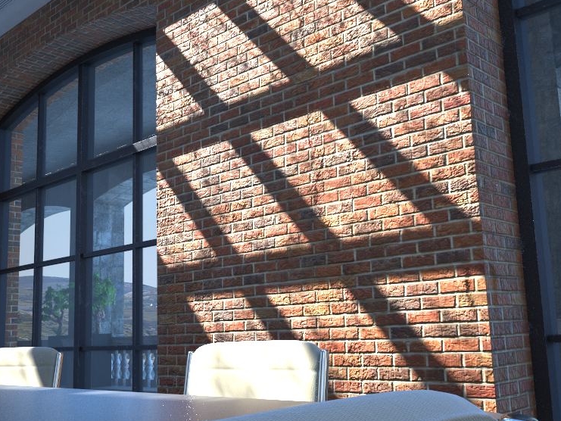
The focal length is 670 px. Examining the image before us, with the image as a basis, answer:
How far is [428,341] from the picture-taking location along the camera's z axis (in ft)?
10.1

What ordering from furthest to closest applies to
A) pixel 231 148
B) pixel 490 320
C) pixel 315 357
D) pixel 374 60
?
pixel 231 148 > pixel 374 60 > pixel 490 320 > pixel 315 357

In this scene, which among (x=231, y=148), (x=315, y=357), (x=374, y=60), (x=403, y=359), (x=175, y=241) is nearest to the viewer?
(x=315, y=357)

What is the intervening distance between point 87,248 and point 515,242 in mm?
4190

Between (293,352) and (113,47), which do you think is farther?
(113,47)

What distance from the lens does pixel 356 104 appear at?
3538mm

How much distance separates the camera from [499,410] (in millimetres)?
2840

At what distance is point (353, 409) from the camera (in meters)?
0.25

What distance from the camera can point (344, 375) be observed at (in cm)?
341

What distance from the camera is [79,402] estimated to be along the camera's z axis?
1.51 m

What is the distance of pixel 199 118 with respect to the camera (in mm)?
4462

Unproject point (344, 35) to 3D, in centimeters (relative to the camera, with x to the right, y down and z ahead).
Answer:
(35, -95, 365)

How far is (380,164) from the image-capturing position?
3.39 metres

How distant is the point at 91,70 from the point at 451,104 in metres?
4.33

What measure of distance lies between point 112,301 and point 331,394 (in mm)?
2934

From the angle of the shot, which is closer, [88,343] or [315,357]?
[315,357]

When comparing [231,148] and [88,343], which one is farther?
[88,343]

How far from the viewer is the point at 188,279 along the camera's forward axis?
14.3 feet

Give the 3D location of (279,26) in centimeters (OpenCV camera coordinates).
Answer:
(0, -110, 401)

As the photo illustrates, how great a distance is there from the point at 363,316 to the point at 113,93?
148 inches

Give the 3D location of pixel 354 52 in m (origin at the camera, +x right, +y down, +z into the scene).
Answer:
(0.40, -0.84, 3.58)

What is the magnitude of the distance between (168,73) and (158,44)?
28 centimetres

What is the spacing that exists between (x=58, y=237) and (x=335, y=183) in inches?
154
